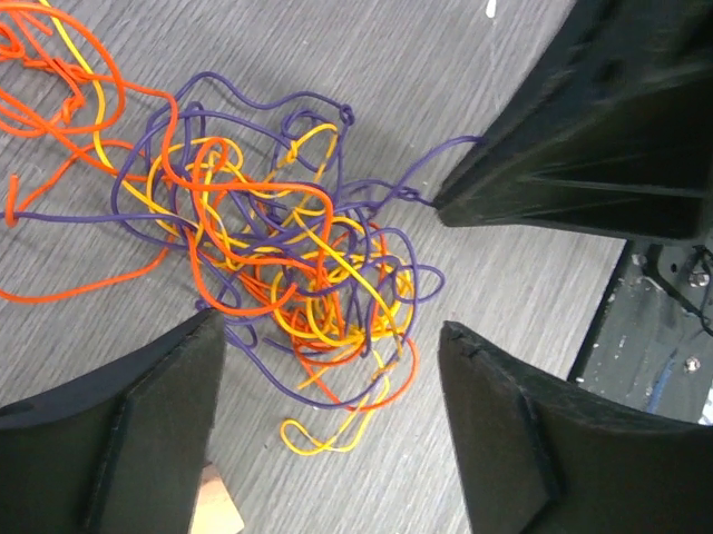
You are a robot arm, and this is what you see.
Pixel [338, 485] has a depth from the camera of 21.5 centimeters.
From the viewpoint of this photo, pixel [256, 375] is 20.1 centimeters away.
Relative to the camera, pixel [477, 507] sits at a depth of 10.6 centimeters.
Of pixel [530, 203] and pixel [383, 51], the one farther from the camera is pixel [383, 51].
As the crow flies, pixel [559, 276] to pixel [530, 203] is 13.1 centimeters.
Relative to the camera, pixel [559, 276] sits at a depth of 27.2 centimeters.
